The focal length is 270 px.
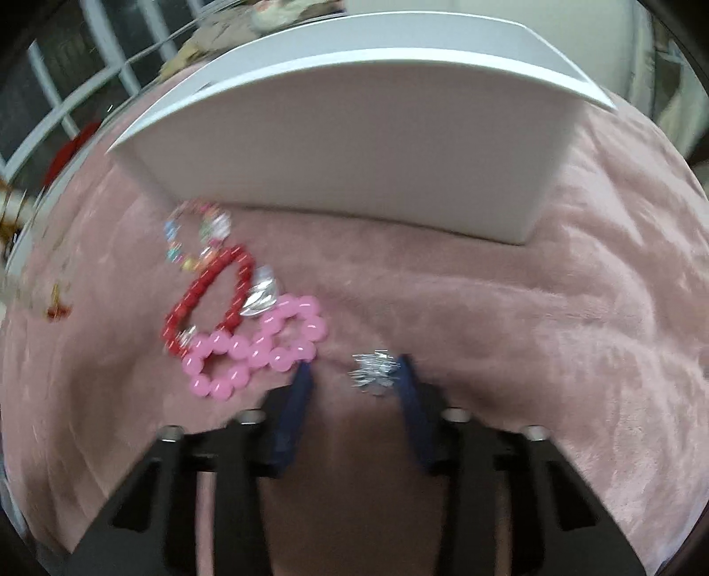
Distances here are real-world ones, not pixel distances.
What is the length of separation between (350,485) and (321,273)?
10.0 cm

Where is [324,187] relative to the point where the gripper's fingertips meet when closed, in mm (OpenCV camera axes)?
(-17, -93, 7)

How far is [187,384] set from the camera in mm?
127

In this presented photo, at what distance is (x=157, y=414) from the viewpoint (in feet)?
0.392

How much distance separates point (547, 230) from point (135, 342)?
0.883 feet

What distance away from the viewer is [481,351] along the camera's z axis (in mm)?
100

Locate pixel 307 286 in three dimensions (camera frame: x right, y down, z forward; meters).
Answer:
(-0.023, -0.004, 0.136)

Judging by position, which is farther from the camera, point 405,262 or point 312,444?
point 405,262

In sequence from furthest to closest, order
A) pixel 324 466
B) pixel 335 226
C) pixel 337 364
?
pixel 335 226 > pixel 337 364 > pixel 324 466

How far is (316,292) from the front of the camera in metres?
0.134

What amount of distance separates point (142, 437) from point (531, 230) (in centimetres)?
25.0

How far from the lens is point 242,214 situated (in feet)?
0.574

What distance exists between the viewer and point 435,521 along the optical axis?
72 millimetres

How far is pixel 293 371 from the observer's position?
117 millimetres

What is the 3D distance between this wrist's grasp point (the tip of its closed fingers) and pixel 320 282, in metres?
0.047

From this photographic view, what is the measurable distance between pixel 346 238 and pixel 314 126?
62 millimetres

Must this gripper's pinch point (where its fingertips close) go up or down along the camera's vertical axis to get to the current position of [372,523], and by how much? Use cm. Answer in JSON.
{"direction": "down", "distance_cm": 5.0}

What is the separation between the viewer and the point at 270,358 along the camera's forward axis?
0.400 feet

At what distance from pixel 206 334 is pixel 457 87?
165 millimetres

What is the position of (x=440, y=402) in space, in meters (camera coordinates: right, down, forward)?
(0.029, 0.037, 0.084)

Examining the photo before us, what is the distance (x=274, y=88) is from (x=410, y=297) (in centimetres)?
10.5

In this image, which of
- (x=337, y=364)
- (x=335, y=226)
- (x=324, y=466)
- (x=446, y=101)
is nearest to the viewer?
(x=446, y=101)

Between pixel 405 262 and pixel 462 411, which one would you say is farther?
pixel 405 262

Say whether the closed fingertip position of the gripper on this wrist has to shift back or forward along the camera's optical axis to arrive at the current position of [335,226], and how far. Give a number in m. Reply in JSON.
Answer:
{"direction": "forward", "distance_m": 0.020}

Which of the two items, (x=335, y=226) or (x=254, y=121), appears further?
(x=335, y=226)

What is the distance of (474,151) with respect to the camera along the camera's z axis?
8.5 centimetres

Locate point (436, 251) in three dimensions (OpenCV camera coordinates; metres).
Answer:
(0.041, -0.021, 0.129)
